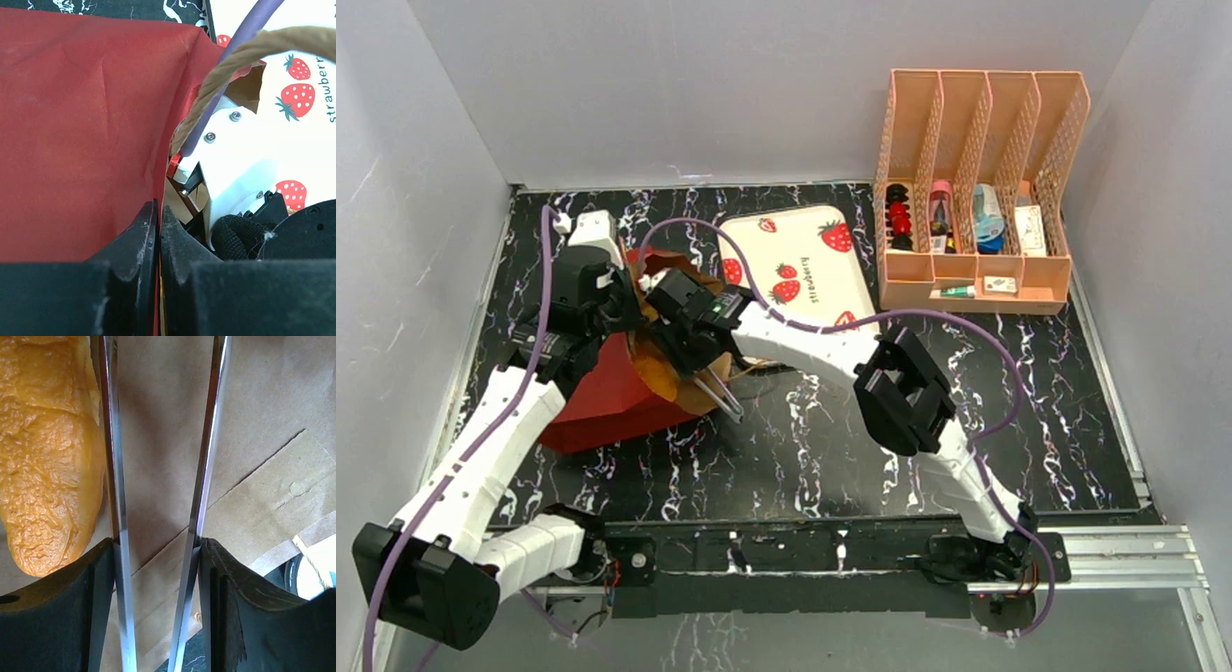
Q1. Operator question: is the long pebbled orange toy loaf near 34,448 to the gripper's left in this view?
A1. yes

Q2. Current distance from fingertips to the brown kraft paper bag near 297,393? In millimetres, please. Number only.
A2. 113

